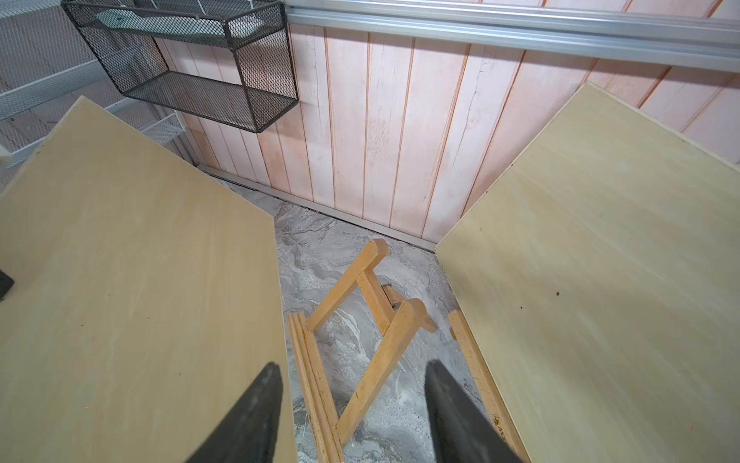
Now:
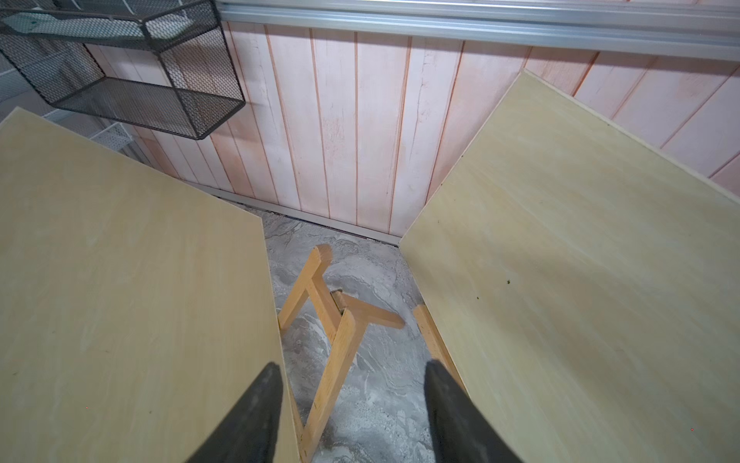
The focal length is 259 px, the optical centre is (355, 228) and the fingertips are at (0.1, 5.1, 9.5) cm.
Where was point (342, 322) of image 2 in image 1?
[398, 313]
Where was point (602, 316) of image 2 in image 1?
[666, 336]
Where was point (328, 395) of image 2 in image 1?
[373, 385]
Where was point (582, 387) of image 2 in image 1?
[639, 408]
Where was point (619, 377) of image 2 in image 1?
[684, 400]
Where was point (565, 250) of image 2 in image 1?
[626, 265]
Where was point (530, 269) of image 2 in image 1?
[583, 282]
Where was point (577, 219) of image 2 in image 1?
[642, 235]
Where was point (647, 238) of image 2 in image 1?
[726, 259]
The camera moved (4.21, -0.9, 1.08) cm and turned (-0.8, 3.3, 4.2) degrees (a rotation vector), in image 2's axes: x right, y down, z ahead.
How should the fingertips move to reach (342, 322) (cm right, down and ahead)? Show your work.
In image 1: (398, 313)
Lens distortion: small
Without the rotation = (398, 313) rotated by (0.8, -3.3, -4.2) degrees = (389, 306)
Parallax in x = 389 - 342 = 47 px
Pixels from centre = 389 - 355 = 34 px
Depth = (focal length × move right - pixels from centre × move ahead) / parallax = (259 × 4.21 - 34 × 1.08) / 47 = (1090.39 - 36.72) / 47 = 1053.67 / 47 = 22.4 cm
Right of the camera ≈ -1.1 cm
Down from the camera ≈ 7.5 cm
Offset = (right, down, depth) - fingertips = (-1.1, 7.5, 22.4) - (0.1, 5.1, 9.5) = (-1.2, 2.4, 12.9) cm
Between the fingers? no
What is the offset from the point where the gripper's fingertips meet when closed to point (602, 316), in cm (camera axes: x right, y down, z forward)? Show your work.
In image 1: (666, 336)
Lens distortion: small
Without the rotation = (666, 336) rotated by (0.8, -3.3, -4.2) degrees = (637, 304)
Parallax in x = 637 - 602 = 35 px
Pixels from centre = 637 - 355 = 282 px
Depth = (focal length × move right - pixels from centre × move ahead) / parallax = (259 × 4.21 - 282 × 1.08) / 35 = (1090.39 - 304.56) / 35 = 785.83 / 35 = 22.5 cm
Right of the camera ≈ 21.6 cm
Down from the camera ≈ 7.1 cm
Offset = (right, down, depth) - fingertips = (21.6, 7.1, 22.5) - (0.1, 5.1, 9.5) = (21.5, 2.0, 13.0) cm
Between the fingers? no
